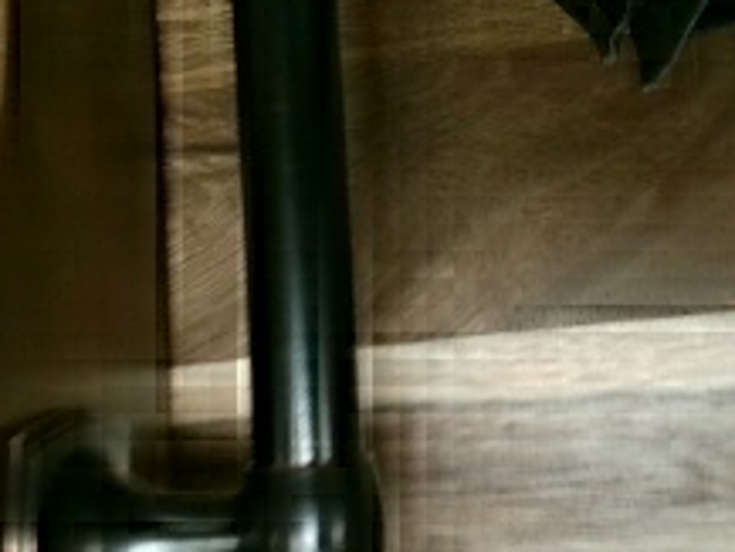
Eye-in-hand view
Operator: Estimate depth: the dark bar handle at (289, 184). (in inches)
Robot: It's 8.2 in away.
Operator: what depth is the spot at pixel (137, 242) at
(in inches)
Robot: Roughly 10.3 in from the viewpoint.
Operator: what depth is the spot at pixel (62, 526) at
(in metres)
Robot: The depth is 0.196 m.
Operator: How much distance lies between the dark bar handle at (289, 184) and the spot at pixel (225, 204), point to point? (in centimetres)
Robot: The distance is about 7.5 cm.
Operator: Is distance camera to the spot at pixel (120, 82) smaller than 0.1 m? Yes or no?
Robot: no
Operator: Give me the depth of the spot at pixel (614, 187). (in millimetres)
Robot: 262 mm from the camera.
